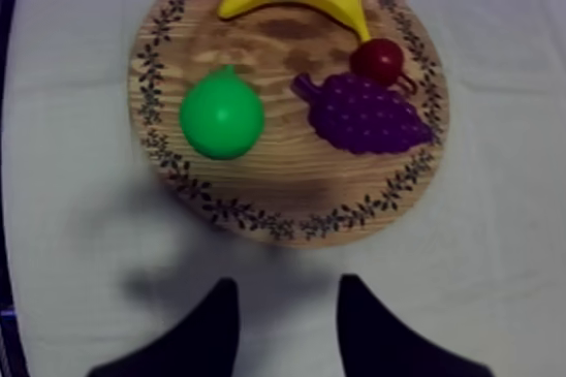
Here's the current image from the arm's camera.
width of the pear less than 0.1 meters?
1: No 2: Yes
Answer:
2: Yes
How far should the grapes near (364,112) move left/right, up/down and forward/back, in the camera's frame, to reach where the small red fruit near (378,59) is?
1: right: 0.017 meters, then down: 0.052 meters, then forward: 0.020 meters 2: right: 0.017 meters, then up: 0.052 meters, then forward: 0.020 meters
Answer:
2: right: 0.017 meters, then up: 0.052 meters, then forward: 0.020 meters
For reaching the grapes, does the board near (287,176) go up or down in the picture?
1: down 2: up
Answer:
2: up
which way does the grapes need to move to get to the pear? left or right?
1: left 2: right
Answer:
1: left
Which way along the image's horizontal axis does the small red fruit near (378,59) need to go to meet the board near (287,176)? Choose left or right.
1: left 2: right
Answer:
1: left
with the pear as reference, is the board near (287,176) up or down in the image
1: up 2: down
Answer:
2: down
